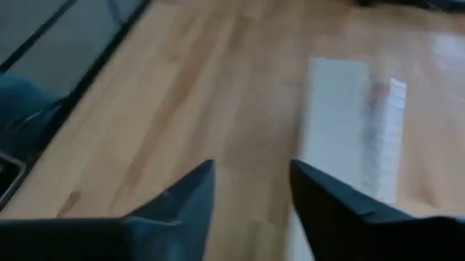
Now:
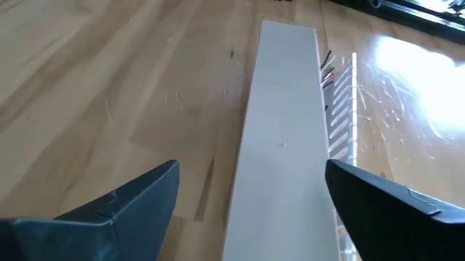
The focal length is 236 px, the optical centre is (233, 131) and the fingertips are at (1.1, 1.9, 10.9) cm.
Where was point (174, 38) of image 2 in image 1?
[240, 72]
